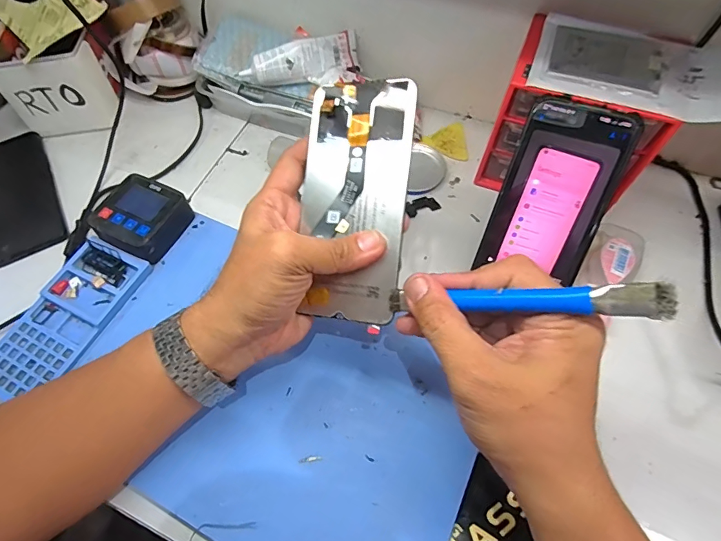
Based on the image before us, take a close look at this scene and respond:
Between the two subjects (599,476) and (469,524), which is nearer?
(599,476)

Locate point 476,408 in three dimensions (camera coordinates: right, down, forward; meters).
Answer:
(0.056, 0.067, 0.216)

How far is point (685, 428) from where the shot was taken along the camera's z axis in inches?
13.38

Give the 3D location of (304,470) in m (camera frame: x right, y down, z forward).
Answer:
(-0.041, 0.142, 0.305)

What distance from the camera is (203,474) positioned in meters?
0.300

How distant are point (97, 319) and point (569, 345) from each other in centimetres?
35.1

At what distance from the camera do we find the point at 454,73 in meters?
0.489

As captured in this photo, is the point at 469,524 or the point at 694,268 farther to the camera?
the point at 694,268

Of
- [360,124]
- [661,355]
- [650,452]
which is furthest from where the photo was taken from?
[661,355]

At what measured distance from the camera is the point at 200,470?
0.989ft

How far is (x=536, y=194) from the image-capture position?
1.174 feet

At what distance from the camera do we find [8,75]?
41.0cm

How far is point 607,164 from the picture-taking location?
13.45 inches

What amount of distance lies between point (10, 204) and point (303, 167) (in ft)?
1.121

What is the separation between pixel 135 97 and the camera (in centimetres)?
50.3

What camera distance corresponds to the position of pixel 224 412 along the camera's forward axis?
323 mm

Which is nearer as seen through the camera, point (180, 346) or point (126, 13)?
point (180, 346)

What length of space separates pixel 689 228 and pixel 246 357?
1.388 ft

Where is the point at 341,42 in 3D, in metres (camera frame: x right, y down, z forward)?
(-0.021, -0.242, 0.461)

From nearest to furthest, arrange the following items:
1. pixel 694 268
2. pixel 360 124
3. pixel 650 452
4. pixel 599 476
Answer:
pixel 599 476, pixel 360 124, pixel 650 452, pixel 694 268

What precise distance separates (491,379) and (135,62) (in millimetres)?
503

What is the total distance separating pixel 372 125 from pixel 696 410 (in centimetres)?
32.0

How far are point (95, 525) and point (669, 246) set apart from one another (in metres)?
1.163
